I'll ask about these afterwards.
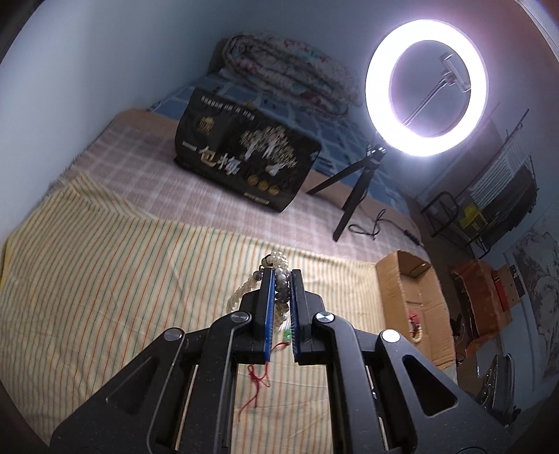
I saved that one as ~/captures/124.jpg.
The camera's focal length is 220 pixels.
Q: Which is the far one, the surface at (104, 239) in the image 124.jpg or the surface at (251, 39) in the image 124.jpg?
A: surface at (251, 39) in the image 124.jpg
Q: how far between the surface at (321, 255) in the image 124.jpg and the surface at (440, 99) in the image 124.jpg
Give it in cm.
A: 36.0
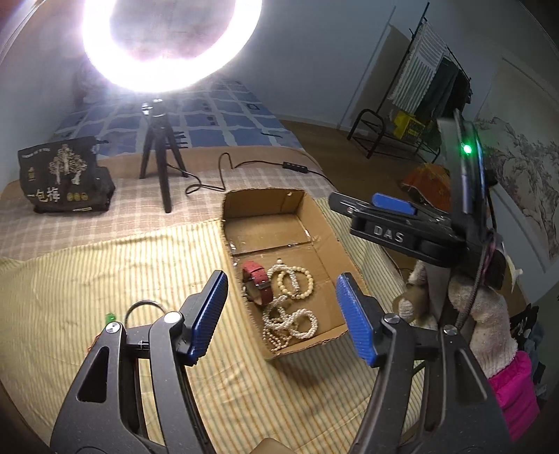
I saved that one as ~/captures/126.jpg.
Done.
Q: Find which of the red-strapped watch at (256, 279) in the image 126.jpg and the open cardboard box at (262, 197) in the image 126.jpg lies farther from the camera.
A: open cardboard box
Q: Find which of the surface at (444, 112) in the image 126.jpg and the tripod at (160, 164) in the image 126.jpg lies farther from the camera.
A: surface at (444, 112) in the image 126.jpg
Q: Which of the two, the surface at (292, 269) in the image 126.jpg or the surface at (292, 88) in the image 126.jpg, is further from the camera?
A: surface at (292, 88) in the image 126.jpg
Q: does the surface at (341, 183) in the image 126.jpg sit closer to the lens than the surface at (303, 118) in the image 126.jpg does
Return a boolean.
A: true
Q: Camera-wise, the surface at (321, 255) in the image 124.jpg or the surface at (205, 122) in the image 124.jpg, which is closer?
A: surface at (205, 122) in the image 124.jpg
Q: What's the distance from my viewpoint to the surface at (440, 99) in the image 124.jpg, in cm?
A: 24.8
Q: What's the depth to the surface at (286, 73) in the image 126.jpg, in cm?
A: 145.1
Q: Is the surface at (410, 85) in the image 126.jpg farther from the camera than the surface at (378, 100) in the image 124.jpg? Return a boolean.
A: true
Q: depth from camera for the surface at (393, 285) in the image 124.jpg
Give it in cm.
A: 34.7
